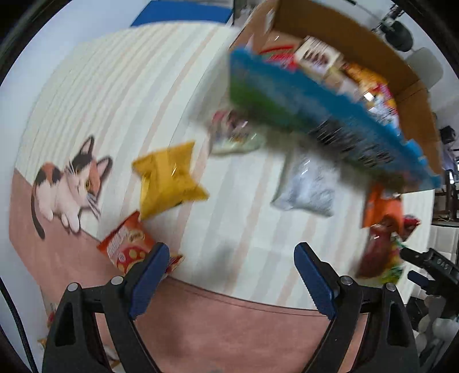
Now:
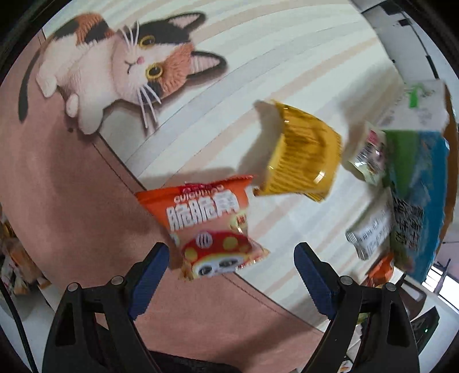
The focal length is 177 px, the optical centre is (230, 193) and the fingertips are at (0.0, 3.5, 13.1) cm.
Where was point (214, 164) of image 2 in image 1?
[128, 214]
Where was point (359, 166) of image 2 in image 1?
[221, 148]
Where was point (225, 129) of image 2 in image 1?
[125, 194]
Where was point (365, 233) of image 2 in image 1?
[292, 192]
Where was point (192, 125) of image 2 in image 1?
[112, 202]
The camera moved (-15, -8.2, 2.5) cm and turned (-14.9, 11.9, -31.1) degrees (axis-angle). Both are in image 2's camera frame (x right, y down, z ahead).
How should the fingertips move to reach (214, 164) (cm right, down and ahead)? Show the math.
Same point in image 1: (128, 214)
Lens distortion: too large to triangulate
Depth by eye ~ 15.2 cm
Right of the camera = (x - centre x) * depth / focal length = (214 - 230) * 15.2 / 177 = -1.4 cm
Down from the camera = (y - centre y) * depth / focal length = (164 - 193) * 15.2 / 177 = -2.5 cm
From the fingertips = (right, down, depth) - fingertips = (-1.4, -2.5, 15.2) - (0.0, 3.5, 13.1) = (-1.4, -6.0, 2.1) cm
Would the fingertips close on that exact spot? no
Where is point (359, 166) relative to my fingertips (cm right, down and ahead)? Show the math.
Same point in image 1: (221, 148)
Lens distortion: too large to triangulate
Depth by eye ~ 15.6 cm
Right of the camera ~ 14.2 cm
Down from the camera ~ -3.0 cm
From the fingertips = (right, down, depth) - fingertips = (14.2, -3.0, 15.6) - (0.0, 3.5, 13.1) = (14.2, -6.5, 2.5) cm
Would the fingertips close on that exact spot? no
